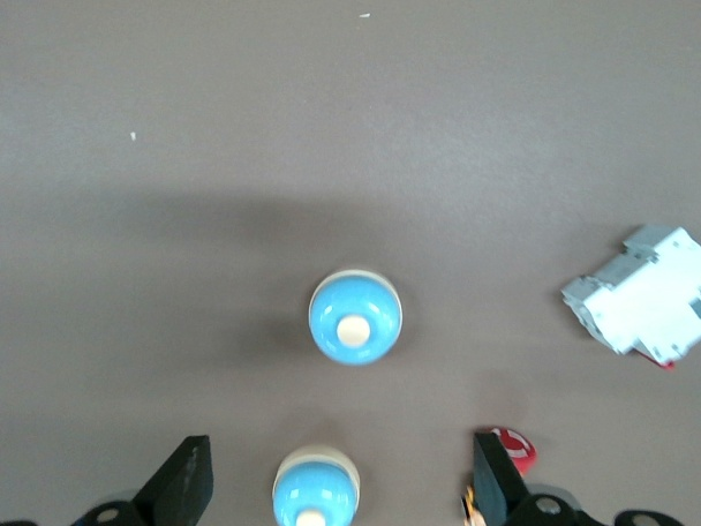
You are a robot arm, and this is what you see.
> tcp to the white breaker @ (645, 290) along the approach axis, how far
106 millimetres
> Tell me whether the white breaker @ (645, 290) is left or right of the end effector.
right
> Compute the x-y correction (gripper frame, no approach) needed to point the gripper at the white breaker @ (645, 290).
right: 176 millimetres, up: 41 millimetres
